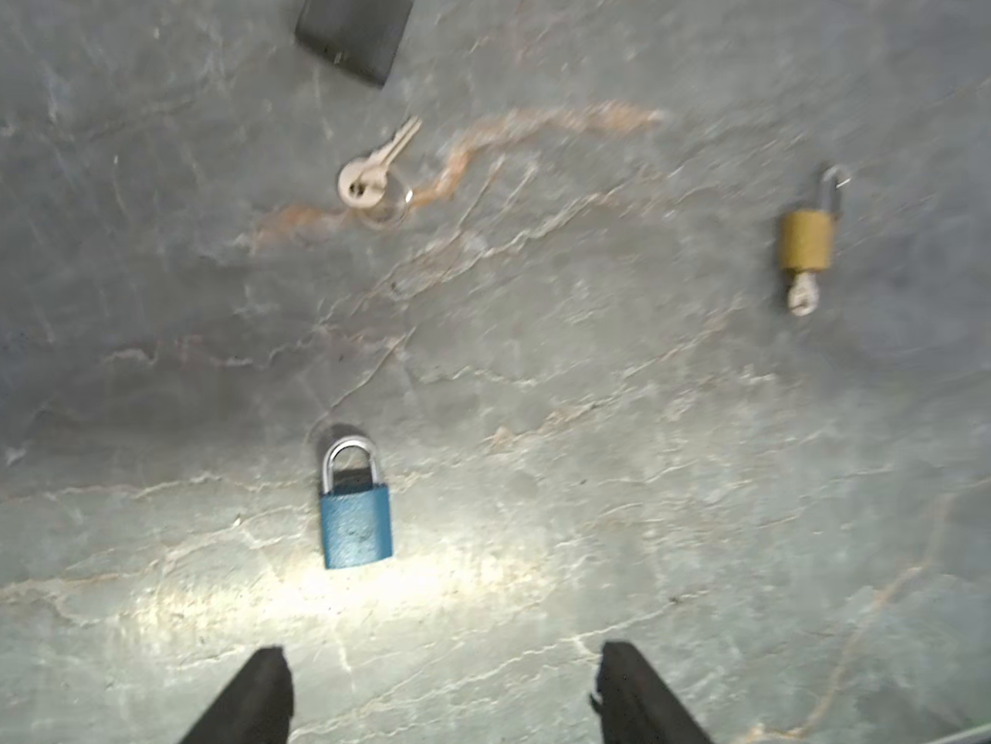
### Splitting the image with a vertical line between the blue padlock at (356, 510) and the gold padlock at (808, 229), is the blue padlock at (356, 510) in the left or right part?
left

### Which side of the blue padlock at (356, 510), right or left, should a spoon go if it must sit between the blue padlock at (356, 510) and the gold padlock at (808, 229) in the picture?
right

